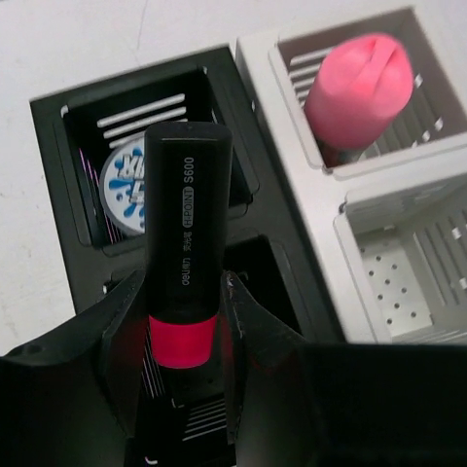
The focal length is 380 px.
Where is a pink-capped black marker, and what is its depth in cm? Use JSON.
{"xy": [181, 253], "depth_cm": 12.4}
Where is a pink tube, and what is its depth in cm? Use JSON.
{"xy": [359, 93], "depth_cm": 15.8}
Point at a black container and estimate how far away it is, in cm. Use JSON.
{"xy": [54, 156], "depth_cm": 18.5}
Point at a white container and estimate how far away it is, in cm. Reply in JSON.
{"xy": [322, 209], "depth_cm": 17.2}
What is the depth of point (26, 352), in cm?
7.1
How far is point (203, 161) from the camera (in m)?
0.11
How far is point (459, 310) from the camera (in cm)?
22.7
